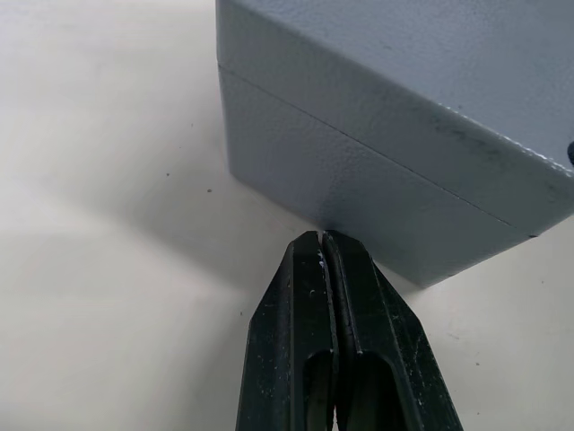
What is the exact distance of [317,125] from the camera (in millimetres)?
69

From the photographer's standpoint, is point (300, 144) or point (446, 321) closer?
point (300, 144)

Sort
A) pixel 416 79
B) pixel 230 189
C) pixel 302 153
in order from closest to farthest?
1. pixel 416 79
2. pixel 302 153
3. pixel 230 189

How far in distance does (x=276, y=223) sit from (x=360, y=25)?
0.191ft

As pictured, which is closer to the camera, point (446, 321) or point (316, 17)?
point (316, 17)

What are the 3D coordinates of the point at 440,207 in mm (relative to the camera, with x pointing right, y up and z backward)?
(31, 1, -71)

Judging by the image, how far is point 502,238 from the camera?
0.070m

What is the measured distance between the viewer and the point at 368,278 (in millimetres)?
68

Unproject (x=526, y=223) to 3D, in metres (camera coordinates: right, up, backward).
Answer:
(0.044, -0.002, -0.064)

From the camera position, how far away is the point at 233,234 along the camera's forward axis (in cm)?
10.1

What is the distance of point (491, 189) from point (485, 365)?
0.191 ft

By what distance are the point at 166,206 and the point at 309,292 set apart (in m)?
0.055

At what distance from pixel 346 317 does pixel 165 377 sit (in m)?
0.048

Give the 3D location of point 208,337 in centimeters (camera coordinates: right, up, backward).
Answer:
(-1.9, -3.0, -8.7)

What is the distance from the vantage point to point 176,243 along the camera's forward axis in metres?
0.097

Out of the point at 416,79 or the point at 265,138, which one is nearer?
the point at 416,79

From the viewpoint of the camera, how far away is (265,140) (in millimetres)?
82

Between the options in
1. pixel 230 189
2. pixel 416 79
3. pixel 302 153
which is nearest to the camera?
pixel 416 79

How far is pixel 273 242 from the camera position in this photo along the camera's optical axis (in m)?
0.101

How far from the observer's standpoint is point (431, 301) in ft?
0.331

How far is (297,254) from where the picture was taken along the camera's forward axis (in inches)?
2.91
